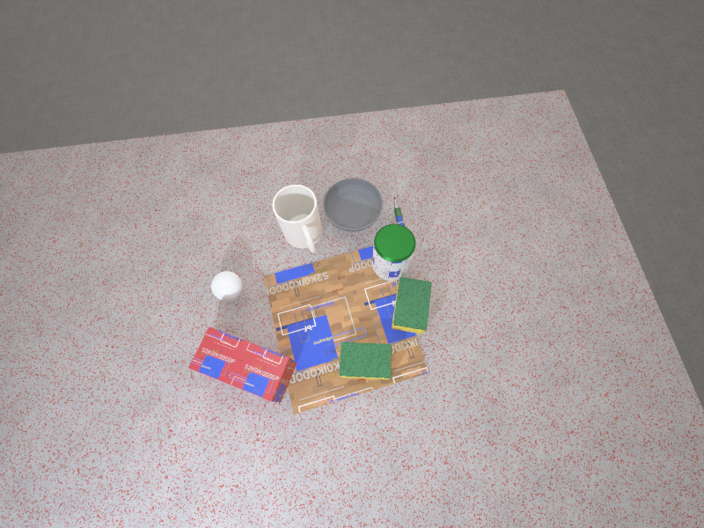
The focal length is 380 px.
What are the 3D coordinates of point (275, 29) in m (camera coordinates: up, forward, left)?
(1.356, 2.187, 0.445)

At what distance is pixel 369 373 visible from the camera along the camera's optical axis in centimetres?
65.6

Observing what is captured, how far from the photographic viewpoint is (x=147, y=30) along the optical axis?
2208mm

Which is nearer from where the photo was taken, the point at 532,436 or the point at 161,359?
the point at 532,436

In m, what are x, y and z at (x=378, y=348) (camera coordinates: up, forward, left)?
(-0.149, 0.672, -0.048)

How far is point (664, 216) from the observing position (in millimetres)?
1693

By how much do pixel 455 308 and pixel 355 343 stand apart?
209mm

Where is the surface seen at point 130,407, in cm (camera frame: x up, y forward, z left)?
(-25.8, 67.9, 39.8)

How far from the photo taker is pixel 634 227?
5.498 feet

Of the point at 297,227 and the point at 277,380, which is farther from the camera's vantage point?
the point at 297,227

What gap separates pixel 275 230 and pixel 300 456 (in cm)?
43.7

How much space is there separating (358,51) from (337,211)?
168.3 cm

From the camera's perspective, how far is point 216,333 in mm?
642

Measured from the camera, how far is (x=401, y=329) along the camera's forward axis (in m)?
0.71

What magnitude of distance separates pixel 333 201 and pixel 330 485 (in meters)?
0.53

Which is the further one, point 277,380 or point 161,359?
point 161,359

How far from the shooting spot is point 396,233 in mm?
669

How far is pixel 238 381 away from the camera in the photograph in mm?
613

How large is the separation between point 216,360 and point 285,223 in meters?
0.26

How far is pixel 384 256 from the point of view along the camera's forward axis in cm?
65.5

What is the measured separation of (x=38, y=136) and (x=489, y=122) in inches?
87.36
